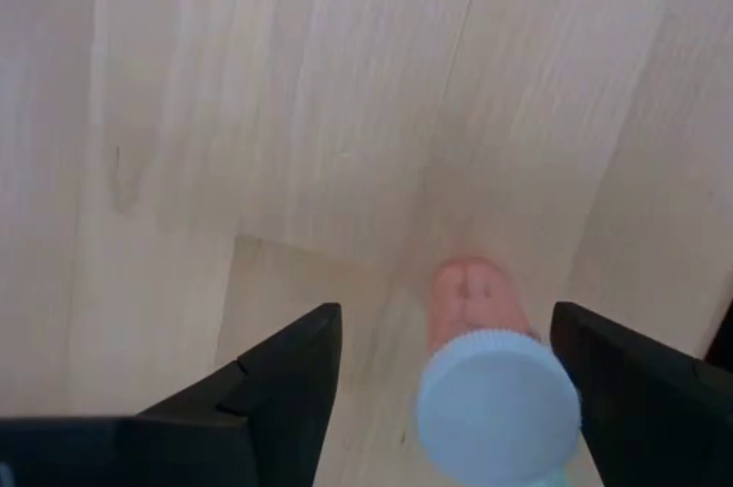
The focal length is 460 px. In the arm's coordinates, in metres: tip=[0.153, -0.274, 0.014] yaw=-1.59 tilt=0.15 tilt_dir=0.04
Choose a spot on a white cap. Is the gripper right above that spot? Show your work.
White cap: pixel (499, 399)
Going straight down, the gripper lands at: (443, 325)
Error right in the picture ≈ 0.006 m
Error up in the picture ≈ 0.004 m
Picture right, in the arm's axes = (cos(yaw), sin(yaw)) = (cos(-1.59), sin(-1.59)) = (-0.019, -1.000)
Picture up, in the arm's axes = (-sin(yaw), cos(yaw)) = (1.000, -0.019)
Move = error right * picture right + error up * picture up = 0.006 * (-0.019, -1.000) + 0.004 * (1.000, -0.019) = (0.004, -0.006) m
Target = tip + move = (0.153, -0.274) + (0.004, -0.006) = (0.157, -0.280) m
Distance to move = sqrt(0.004^2 + (-0.006)^2) = 0.007 m
Lined up (within 0.02 m)? 0.007 < 0.02, so yes
